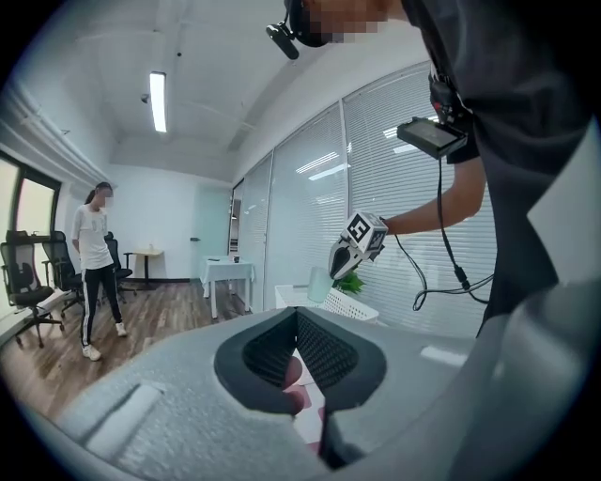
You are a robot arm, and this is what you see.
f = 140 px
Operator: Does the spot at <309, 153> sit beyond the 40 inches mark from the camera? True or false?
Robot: true
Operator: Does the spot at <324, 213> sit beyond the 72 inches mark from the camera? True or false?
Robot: false
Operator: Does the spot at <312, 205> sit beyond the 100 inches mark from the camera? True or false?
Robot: false
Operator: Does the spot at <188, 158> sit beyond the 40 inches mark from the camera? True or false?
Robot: true
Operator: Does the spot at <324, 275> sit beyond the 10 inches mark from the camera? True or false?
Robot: true
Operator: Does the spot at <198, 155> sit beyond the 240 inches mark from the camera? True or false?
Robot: false
